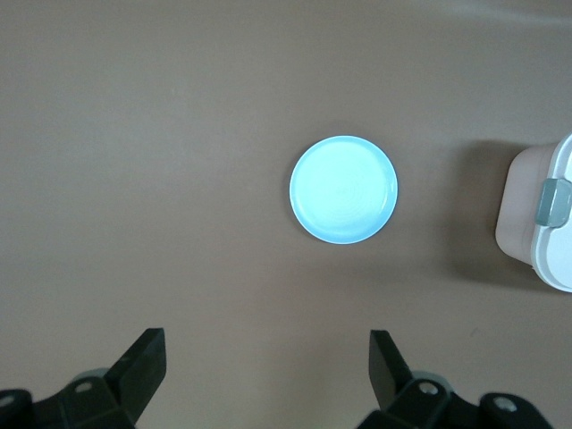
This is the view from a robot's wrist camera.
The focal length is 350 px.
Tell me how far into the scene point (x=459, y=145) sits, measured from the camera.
60.8 cm
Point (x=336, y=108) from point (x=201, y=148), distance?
24.4 cm
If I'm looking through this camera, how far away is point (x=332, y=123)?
60.0 cm
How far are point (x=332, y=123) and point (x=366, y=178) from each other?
11.2 cm
